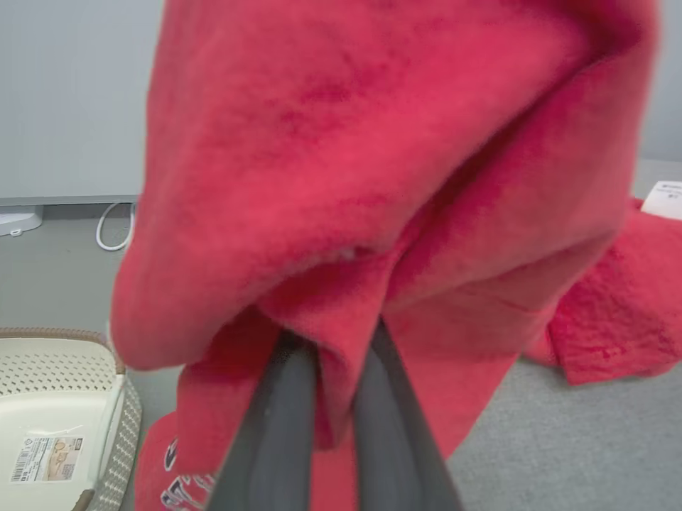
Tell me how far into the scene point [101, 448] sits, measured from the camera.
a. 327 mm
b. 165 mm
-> a
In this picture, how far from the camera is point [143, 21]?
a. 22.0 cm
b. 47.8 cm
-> b
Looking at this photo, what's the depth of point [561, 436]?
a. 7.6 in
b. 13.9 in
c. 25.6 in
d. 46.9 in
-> a
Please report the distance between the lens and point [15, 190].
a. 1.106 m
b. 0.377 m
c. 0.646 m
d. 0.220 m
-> c
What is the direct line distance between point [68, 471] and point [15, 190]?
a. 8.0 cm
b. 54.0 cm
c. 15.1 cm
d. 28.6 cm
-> b
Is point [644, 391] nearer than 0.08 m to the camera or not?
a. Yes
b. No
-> b
